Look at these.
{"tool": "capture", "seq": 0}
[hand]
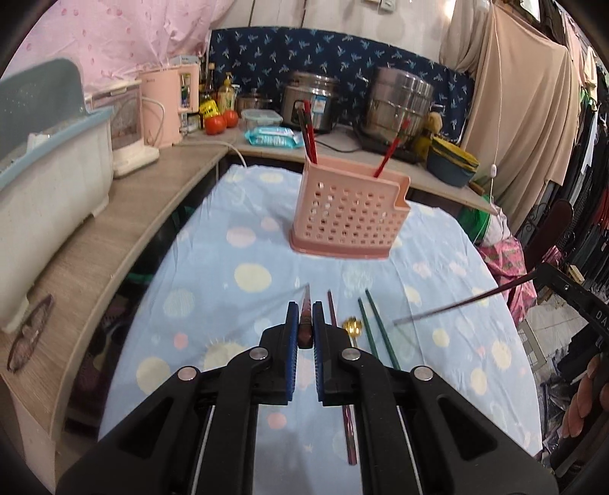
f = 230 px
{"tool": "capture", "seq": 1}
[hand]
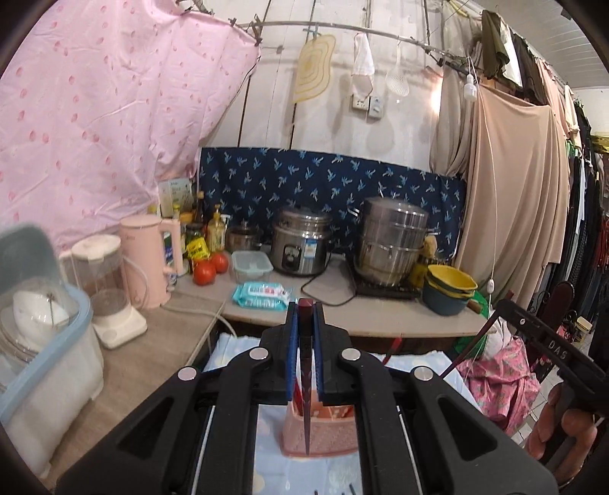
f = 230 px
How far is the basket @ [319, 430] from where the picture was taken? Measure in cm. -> 26.2 centimetres.
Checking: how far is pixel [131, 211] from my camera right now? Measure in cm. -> 64.9 centimetres.
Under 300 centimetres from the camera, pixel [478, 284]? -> Yes.
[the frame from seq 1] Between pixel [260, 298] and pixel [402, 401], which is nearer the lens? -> Pixel [402, 401].
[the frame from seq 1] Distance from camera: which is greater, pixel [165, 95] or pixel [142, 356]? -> Pixel [165, 95].
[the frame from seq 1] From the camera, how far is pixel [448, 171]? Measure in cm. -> 108.4 centimetres.
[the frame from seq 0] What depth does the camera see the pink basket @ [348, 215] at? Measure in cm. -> 34.4 centimetres.
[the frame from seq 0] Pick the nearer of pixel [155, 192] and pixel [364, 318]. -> Pixel [364, 318].
